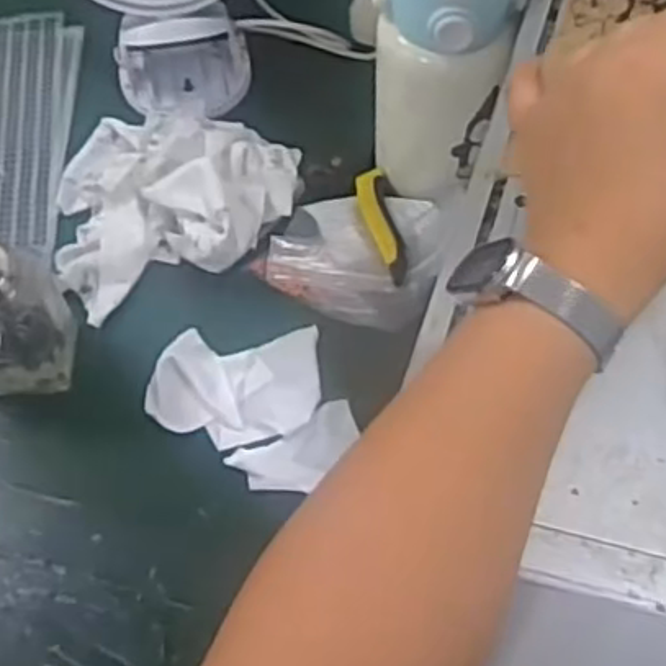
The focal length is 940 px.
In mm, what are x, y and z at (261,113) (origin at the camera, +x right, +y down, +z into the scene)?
(-56, -173, 777)

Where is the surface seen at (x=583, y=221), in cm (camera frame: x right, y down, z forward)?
(8.9, -3.9, 33.0)

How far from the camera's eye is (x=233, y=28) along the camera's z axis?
0.70m

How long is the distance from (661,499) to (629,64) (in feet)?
0.55

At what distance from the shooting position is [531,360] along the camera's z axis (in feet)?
1.08

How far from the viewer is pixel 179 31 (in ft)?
2.23

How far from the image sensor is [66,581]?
521mm

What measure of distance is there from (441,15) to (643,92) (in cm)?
22.0

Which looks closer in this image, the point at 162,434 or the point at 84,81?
the point at 162,434

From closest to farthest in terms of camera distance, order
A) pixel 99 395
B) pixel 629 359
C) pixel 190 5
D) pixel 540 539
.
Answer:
pixel 540 539
pixel 629 359
pixel 99 395
pixel 190 5

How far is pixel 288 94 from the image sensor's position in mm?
779

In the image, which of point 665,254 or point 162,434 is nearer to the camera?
point 665,254

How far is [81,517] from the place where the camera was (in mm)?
543

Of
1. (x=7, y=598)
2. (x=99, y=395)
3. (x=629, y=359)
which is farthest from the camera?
(x=99, y=395)

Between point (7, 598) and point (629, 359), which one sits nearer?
point (629, 359)

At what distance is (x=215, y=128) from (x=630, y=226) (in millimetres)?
375

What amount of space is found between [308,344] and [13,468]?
190 millimetres

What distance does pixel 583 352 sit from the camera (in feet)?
1.09

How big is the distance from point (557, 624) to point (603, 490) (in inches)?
2.32

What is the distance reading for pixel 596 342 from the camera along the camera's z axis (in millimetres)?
334

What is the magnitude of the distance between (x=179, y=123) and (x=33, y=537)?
10.66 inches

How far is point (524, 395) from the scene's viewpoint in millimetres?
330

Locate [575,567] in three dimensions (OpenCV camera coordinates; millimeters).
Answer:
(95, 92, 356)
